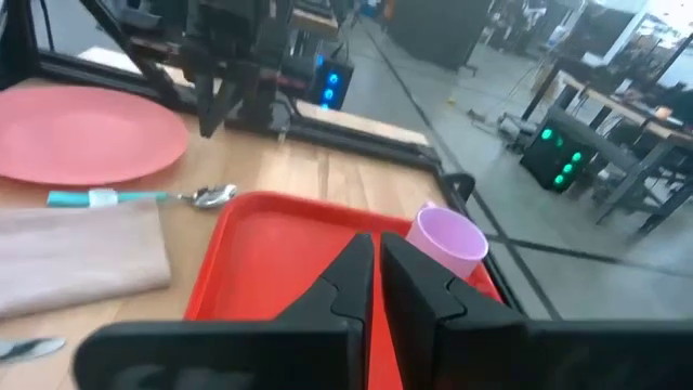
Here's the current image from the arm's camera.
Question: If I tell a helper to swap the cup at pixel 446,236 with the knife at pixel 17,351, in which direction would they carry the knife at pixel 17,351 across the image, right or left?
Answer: right

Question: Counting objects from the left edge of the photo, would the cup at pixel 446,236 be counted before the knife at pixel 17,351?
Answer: no

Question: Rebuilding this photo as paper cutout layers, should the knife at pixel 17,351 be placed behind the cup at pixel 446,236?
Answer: no

